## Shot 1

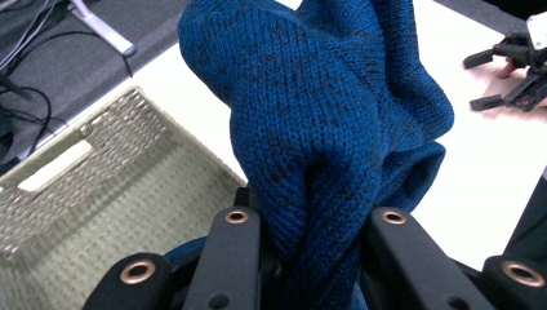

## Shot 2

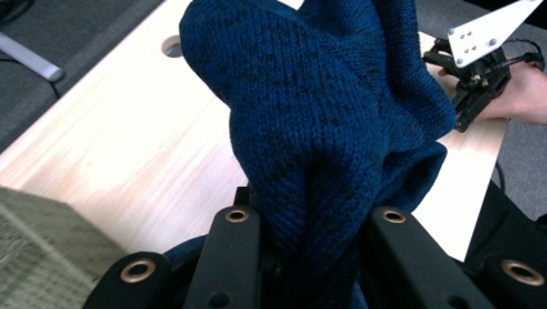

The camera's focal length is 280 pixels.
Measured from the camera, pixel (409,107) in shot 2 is ten centimetres away.
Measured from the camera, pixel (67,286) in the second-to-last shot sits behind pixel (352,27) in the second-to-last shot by twenty-six centimetres.
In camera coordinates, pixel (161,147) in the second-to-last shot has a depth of forty-two centimetres.
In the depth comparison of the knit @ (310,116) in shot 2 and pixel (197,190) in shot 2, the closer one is the knit @ (310,116) in shot 2.
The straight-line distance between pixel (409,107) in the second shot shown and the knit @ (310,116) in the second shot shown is five centimetres.
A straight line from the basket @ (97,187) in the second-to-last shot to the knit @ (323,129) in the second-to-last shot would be forty-two centimetres long.
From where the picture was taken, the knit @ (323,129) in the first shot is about seven centimetres away.
